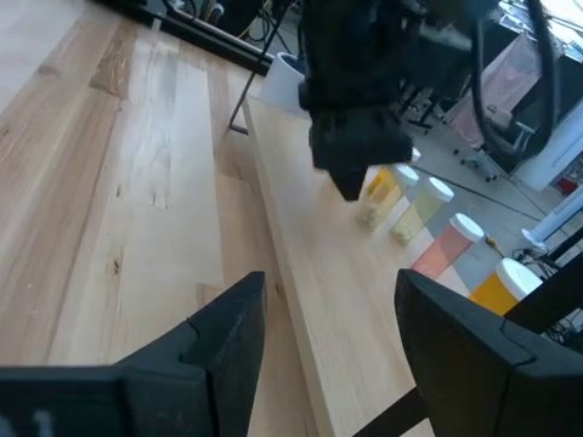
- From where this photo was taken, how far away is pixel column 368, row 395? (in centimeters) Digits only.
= 20.7
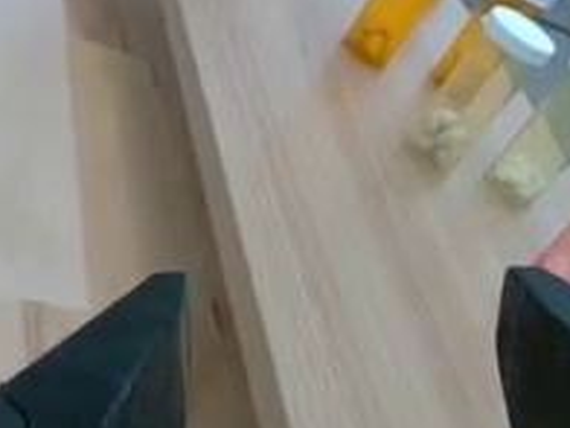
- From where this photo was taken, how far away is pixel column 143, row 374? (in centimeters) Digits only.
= 8.0
